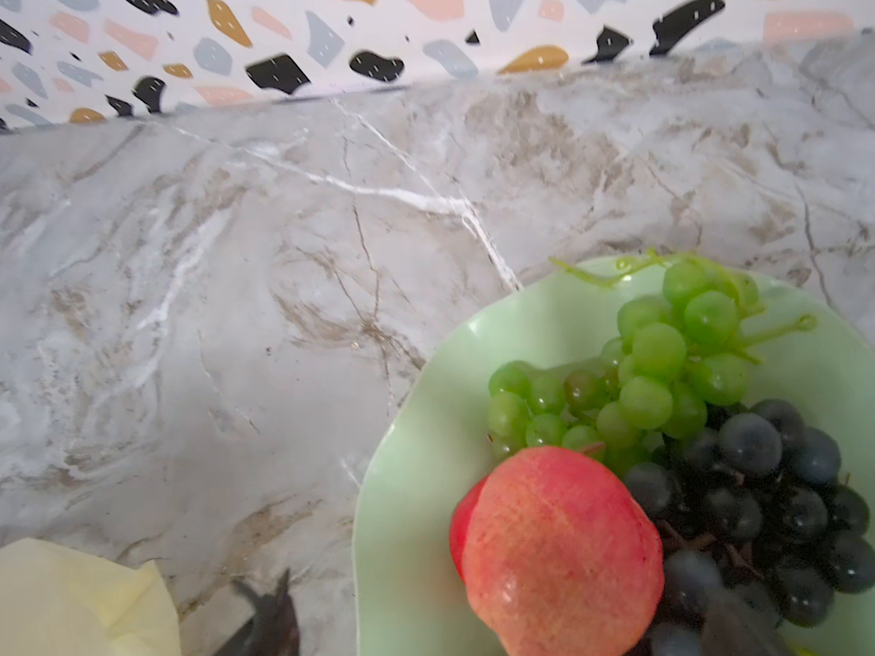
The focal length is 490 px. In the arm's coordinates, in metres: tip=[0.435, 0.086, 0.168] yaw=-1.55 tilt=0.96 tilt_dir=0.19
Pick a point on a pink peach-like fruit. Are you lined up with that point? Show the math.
Pink peach-like fruit: at (559, 565)
Going straight down, the gripper lands at: (538, 618)
Error right in the image ≈ 0.006 m
Error up in the image ≈ 0.012 m
Image right, in the arm's axes = (cos(yaw), sin(yaw)) = (cos(-1.55), sin(-1.55)) = (0.021, -1.000)
Image up, in the arm's axes = (-sin(yaw), cos(yaw)) = (1.000, 0.021)
Move = error right × image right + error up × image up = 0.006 × (0.021, -1.000) + 0.012 × (1.000, 0.021) = (0.012, -0.006) m
Target = tip + move = (0.435, 0.086) + (0.012, -0.006) = (0.447, 0.080) m
Length of the move = √(0.012² + (-0.006)²) = 0.013 m
Lined up (within 0.02 m)? 0.013 < 0.02, so yes
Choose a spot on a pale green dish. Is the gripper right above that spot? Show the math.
Pale green dish: at (411, 510)
Going straight down, the gripper lands at: (538, 618)
Error right in the image ≈ -0.065 m
Error up in the image ≈ 0.037 m
Image right, in the arm's axes = (cos(yaw), sin(yaw)) = (cos(-1.55), sin(-1.55)) = (0.021, -1.000)
Image up, in the arm's axes = (-sin(yaw), cos(yaw)) = (1.000, 0.021)
Move = error right × image right + error up × image up = -0.065 × (0.021, -1.000) + 0.037 × (1.000, 0.021) = (0.036, 0.066) m
Target = tip + move = (0.435, 0.086) + (0.036, 0.066) = (0.471, 0.152) m
Length of the move = √(0.036² + 0.066²) = 0.075 m
Lined up (within 0.02 m)? 0.075 ≥ 0.02, so no
